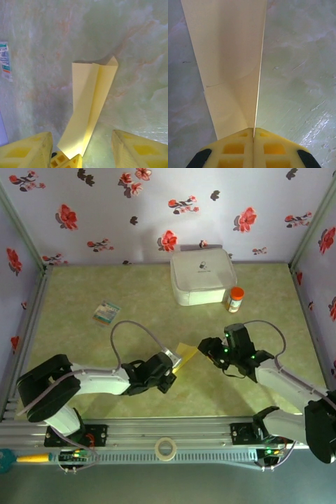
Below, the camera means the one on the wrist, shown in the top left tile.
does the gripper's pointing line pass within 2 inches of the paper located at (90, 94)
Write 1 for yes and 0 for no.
1

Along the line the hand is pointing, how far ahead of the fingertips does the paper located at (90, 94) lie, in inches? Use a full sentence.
The along-axis distance from the fingertips to the paper located at (90, 94) works out to 3.9 inches.

